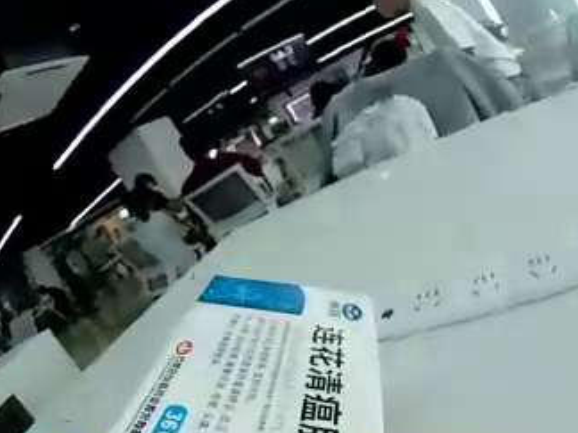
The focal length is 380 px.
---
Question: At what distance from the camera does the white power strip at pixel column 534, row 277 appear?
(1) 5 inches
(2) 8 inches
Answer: 2

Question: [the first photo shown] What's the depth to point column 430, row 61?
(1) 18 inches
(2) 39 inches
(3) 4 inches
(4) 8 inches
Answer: 2

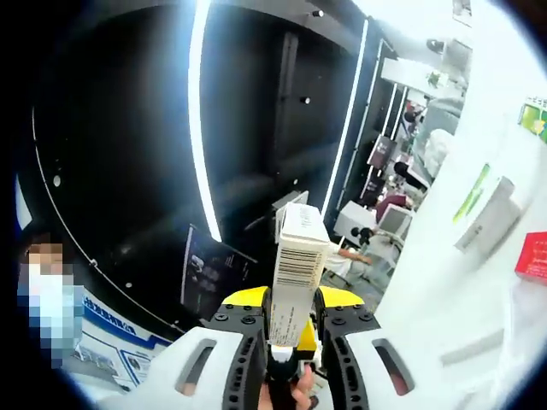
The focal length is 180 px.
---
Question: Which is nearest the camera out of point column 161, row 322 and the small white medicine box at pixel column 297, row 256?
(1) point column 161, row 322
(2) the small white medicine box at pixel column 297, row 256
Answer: 2

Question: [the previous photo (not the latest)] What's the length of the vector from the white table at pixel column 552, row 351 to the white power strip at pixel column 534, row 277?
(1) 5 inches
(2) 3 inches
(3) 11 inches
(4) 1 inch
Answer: 2

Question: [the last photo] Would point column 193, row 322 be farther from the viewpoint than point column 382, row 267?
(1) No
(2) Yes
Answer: 2

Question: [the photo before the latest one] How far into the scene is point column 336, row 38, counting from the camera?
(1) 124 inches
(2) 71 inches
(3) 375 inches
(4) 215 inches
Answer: 4

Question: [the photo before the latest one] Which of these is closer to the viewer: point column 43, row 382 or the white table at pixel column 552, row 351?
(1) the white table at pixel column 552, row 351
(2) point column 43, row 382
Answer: 1

